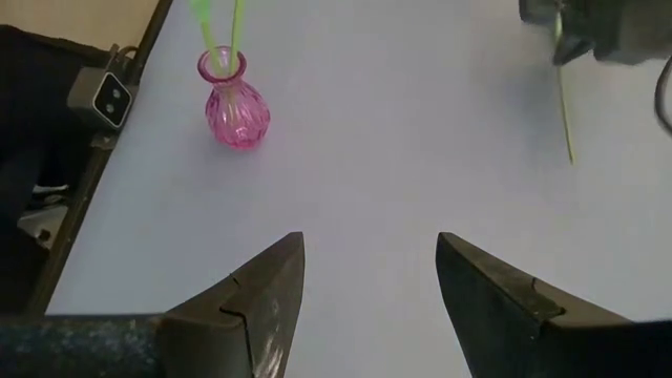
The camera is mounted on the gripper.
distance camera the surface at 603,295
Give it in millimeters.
About 347 mm from the camera.

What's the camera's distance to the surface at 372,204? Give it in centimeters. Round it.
It's about 36 cm away.

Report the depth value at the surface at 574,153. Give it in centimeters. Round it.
About 41 cm from the camera.

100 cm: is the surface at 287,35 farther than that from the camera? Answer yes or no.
no

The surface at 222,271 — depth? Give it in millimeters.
Looks like 325 mm.

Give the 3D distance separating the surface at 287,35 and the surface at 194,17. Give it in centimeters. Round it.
Estimated: 12 cm.

